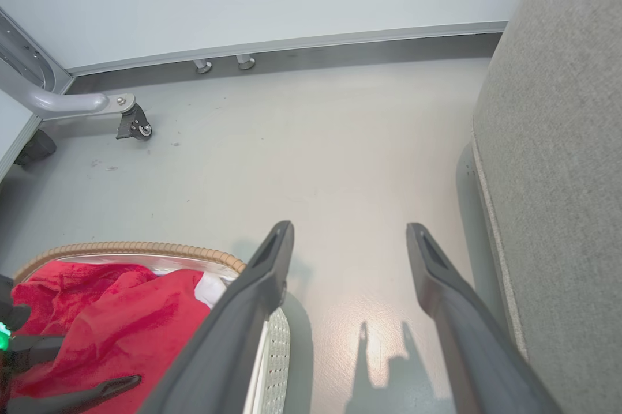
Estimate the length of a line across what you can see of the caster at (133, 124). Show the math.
Physical span ≈ 6.3 cm
Edge pixels: (133, 137), (135, 103)
Apparent span = √((135 - 133)² + (137 - 103)²) = 34 px
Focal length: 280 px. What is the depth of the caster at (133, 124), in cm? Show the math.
Distance from the camera = focal length · physical span / apparent span = 280 · 6.3 / 34 = 51.9 cm
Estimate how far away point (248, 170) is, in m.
0.488
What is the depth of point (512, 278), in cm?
23.1
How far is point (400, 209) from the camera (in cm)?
41.8
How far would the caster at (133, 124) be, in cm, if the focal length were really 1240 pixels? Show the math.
Distance from the camera = focal length · physical span / apparent span = 1240 · 6.3 / 34 = 229.8 cm
